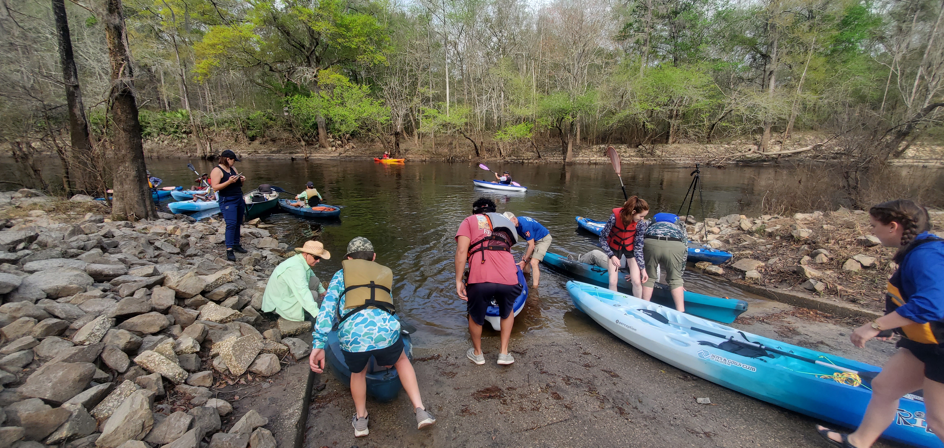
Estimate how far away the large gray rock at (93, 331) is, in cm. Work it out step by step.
Opposite edges: (75, 343), (106, 315)
Actual span ≈ 31.9 cm
Span in the image = sqrt((106 - 75)^2 + (343 - 315)^2) = 42 px
Focal length ≈ 350 px
Distance = focal length * actual span / span in the image = 350 * 31.9 / 42 = 265.8 cm
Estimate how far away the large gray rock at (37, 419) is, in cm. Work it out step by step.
Opposite edges: (5, 414), (70, 414)
Actual span ≈ 36.9 cm
Span in the image = 70 - 5 = 65 px
Distance = focal length * actual span / span in the image = 350 * 36.9 / 65 = 198.7 cm
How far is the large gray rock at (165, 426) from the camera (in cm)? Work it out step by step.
Opposite edges: (148, 442), (191, 416)
Actual span ≈ 33.1 cm
Span in the image = sqrt((191 - 148)^2 + (442 - 416)^2) = 50 px
Distance = focal length * actual span / span in the image = 350 * 33.1 / 50 = 231.7 cm
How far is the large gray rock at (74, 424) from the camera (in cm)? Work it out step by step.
Opposite edges: (44, 440), (96, 427)
Actual span ≈ 31.8 cm
Span in the image = sqrt((96 - 44)^2 + (440 - 427)^2) = 54 px
Distance = focal length * actual span / span in the image = 350 * 31.8 / 54 = 206.1 cm
